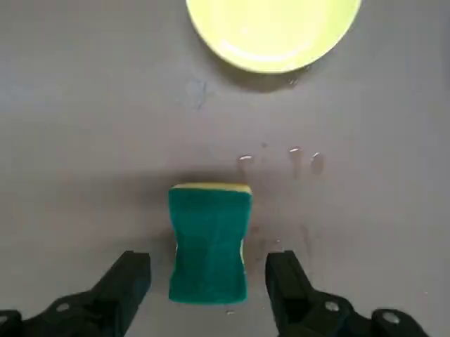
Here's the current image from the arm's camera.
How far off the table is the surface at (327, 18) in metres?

0.023 m

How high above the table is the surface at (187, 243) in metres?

0.032 m

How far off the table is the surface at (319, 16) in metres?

0.015 m

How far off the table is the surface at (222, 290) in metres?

0.032 m

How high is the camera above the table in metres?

0.242 m

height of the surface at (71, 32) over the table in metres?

0.000 m

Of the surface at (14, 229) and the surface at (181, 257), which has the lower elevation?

The surface at (14, 229)

